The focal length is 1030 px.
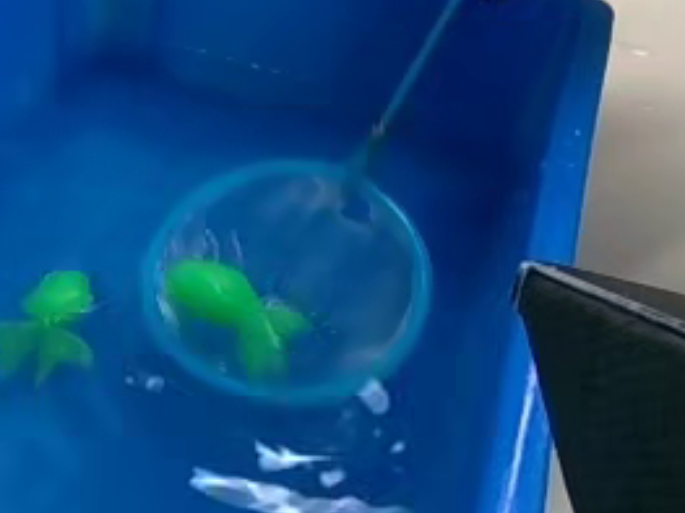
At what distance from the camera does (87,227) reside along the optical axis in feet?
1.043

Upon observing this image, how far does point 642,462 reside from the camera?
0.275 ft

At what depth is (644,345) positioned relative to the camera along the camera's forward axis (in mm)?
83

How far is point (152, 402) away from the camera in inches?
10.23

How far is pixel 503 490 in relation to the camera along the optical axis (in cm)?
17.8

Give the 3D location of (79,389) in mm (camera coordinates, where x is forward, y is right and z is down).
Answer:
(260, -68, 34)

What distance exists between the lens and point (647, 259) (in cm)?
37.7

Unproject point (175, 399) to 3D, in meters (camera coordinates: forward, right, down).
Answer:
(0.262, -0.043, 0.036)

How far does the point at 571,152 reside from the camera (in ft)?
0.886

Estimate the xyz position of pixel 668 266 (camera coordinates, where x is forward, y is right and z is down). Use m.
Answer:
(0.377, 0.109, 0.003)

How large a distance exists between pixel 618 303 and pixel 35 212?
26.5 cm

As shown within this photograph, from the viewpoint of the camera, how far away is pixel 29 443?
0.803ft

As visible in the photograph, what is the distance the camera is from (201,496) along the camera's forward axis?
0.242 meters

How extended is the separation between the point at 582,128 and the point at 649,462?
0.207 m
